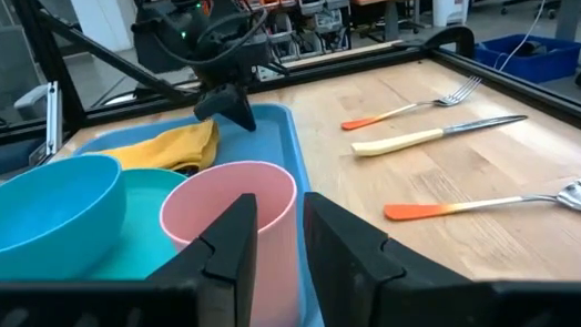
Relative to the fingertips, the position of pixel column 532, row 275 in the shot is lower.
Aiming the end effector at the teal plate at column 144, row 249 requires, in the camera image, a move down.
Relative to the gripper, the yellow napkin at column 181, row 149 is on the left.
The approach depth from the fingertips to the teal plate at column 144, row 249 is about 18.4 centimeters.
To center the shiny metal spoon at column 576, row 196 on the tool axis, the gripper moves 25.1 centimeters right and 8.1 centimeters down.
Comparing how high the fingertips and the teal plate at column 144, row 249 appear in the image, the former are higher.
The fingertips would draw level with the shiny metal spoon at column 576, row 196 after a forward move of 15.1 centimeters.
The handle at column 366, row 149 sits 32.9 centimeters from the gripper's fingertips.
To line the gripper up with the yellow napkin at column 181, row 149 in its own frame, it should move 9.2 centimeters left and 11.3 centimeters down.
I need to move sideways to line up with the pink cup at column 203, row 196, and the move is 3.6 centimeters left.
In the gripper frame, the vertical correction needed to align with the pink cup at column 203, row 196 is 5.6 centimeters down.
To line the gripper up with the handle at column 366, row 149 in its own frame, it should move 13.0 centimeters right and 9.3 centimeters down.
